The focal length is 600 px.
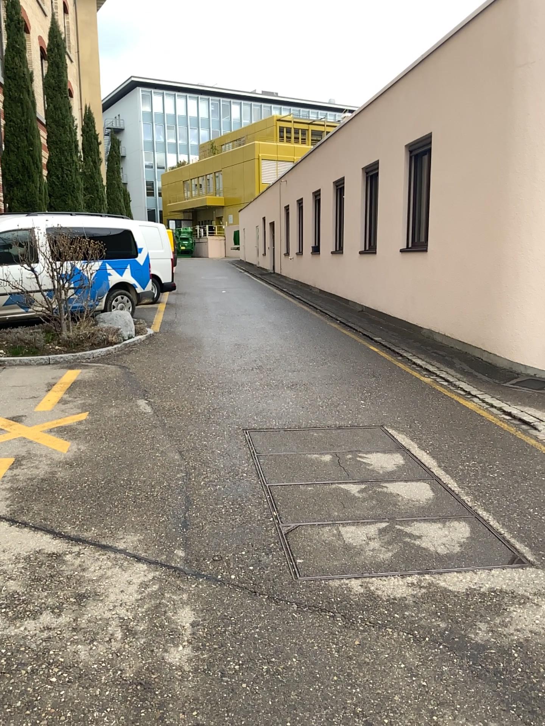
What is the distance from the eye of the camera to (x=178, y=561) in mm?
2924

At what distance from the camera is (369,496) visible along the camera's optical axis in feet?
12.3

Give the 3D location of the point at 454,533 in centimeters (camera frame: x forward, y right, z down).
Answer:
(329, 100, 97)

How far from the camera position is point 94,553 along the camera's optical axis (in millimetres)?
2973

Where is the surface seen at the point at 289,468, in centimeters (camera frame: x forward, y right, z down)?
(420, 13, 78)

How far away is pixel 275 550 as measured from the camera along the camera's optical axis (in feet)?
10.1

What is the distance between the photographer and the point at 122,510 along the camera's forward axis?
3.45 metres

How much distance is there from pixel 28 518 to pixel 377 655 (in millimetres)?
2022

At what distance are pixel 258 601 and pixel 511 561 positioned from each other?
1.31 m

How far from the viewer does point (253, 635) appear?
2385mm

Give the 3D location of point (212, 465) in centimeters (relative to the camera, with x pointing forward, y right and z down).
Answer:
(419, -40, 76)

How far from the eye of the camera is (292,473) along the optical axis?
409cm

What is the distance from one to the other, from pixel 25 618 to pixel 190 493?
4.56ft

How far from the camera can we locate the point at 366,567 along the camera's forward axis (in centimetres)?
293

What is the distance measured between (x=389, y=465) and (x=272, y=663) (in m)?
2.22

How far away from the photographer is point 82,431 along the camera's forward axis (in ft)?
15.6

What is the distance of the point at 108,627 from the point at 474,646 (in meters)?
1.44
